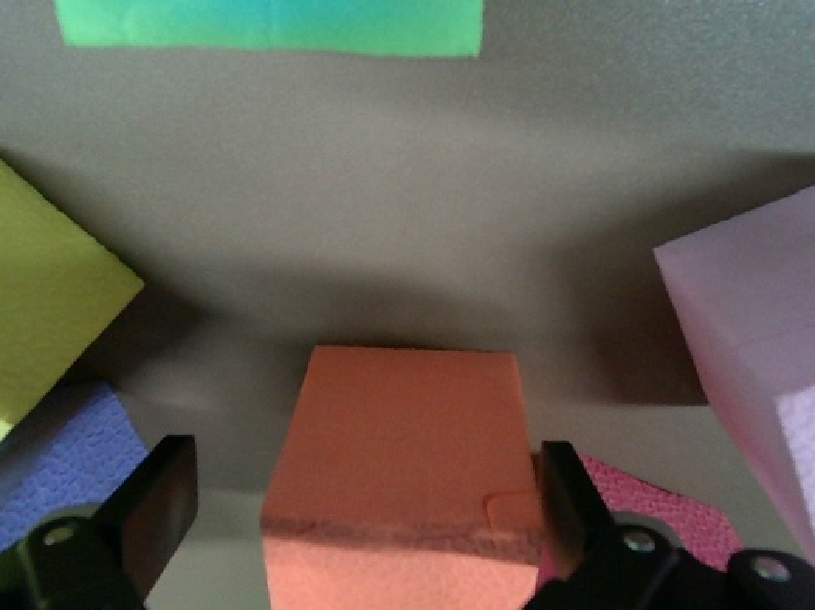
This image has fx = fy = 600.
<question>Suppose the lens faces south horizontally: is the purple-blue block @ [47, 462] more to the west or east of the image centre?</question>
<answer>east</answer>
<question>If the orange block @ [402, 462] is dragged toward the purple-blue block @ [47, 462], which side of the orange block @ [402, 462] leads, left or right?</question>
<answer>left</answer>
